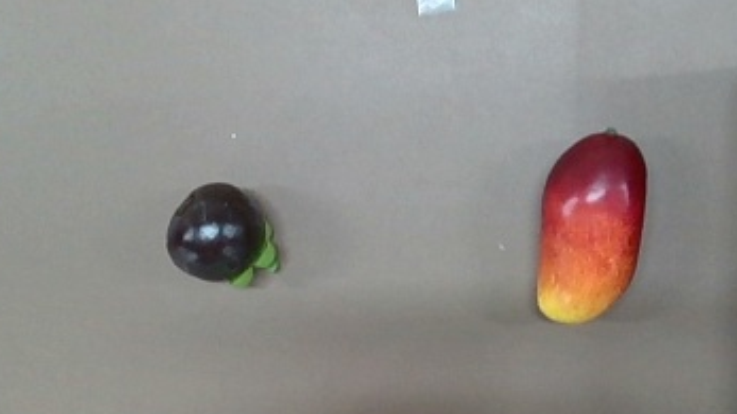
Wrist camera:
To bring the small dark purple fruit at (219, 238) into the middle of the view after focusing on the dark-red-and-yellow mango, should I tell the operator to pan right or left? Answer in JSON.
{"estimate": "left"}
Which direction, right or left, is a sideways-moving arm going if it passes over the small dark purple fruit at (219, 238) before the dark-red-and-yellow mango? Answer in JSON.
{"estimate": "right"}
